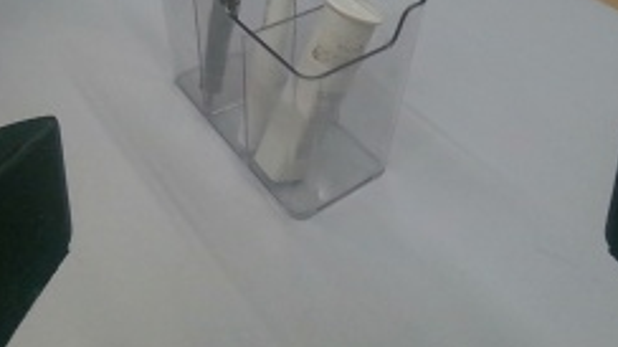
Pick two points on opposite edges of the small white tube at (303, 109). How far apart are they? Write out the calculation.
True span: about 9.1 cm
Edge pixels: (268, 179), (358, 0)
Apparent span = sqrt((358 - 268)^2 + (179 - 0)^2) = 200 px
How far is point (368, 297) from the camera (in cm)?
22.8
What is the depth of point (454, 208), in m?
0.263
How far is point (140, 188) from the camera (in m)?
0.267
